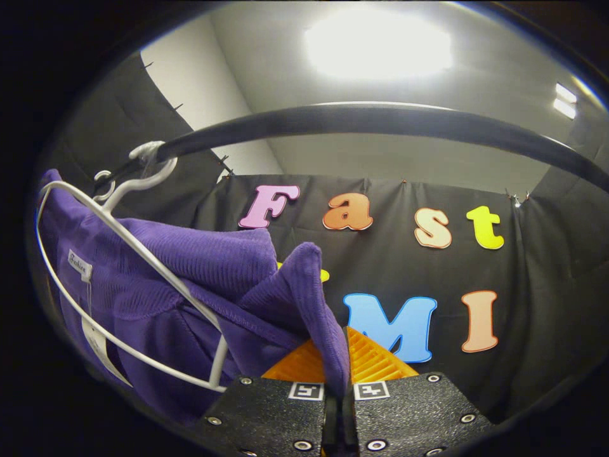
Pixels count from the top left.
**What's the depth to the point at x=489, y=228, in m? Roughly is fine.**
approximately 0.65 m

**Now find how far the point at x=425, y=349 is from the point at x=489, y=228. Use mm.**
approximately 679 mm

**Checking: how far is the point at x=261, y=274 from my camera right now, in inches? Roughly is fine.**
approximately 5 in

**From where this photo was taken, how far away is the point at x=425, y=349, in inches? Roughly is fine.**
approximately 19 in

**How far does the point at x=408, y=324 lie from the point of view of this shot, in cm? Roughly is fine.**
approximately 56 cm

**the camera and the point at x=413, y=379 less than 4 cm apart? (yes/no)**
no

